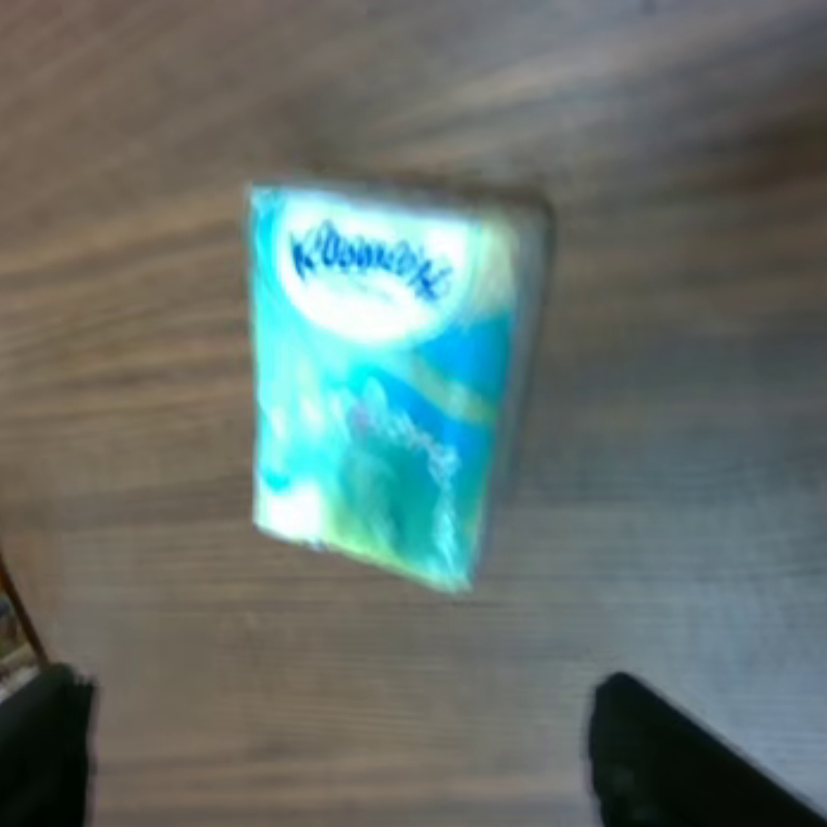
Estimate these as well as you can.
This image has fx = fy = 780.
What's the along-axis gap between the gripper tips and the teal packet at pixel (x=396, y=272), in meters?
0.059 meters.
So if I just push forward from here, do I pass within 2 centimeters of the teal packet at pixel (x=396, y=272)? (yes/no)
No.
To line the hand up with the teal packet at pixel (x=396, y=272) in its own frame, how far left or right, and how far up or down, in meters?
0.006 meters to the right / 0.040 meters up.
